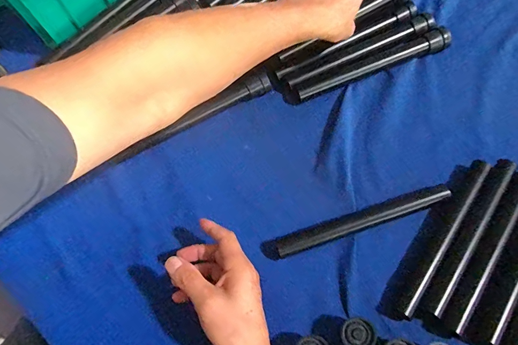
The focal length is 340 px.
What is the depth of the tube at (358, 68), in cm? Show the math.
Opposite edges: (286, 102), (450, 35)
Actual span ~ 26.6 cm
Apparent span = sqrt((450 - 286)**2 + (102 - 35)**2) = 177 px
Depth = focal length * actual span / apparent span = 340 * 26.6 / 177 = 51.1 cm
